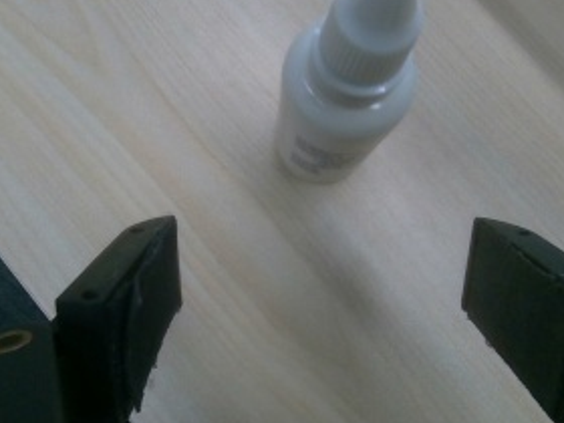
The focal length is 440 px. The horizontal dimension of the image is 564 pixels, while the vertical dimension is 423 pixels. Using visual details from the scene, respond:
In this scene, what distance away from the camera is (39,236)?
0.448ft

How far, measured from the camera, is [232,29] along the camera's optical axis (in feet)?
0.491

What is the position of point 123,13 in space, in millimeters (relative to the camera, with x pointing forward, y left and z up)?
(149, 54, 68)

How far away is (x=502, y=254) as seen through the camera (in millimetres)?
87

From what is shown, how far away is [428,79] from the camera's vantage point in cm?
15.1

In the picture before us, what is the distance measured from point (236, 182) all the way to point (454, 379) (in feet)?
0.307

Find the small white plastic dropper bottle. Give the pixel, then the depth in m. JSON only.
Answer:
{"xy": [349, 83], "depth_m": 0.085}

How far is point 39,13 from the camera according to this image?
147mm

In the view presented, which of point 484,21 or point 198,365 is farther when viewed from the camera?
point 484,21

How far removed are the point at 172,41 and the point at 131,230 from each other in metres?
0.084

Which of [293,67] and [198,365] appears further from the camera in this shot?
[198,365]

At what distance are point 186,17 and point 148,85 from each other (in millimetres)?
28

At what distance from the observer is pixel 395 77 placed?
86 millimetres

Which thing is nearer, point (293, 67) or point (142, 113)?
point (293, 67)

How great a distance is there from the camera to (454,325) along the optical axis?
14.0 centimetres

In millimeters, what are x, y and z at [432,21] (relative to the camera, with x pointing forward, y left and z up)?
(154, -53, 67)

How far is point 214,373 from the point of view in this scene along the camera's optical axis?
0.441 feet

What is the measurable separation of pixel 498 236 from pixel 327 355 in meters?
0.070
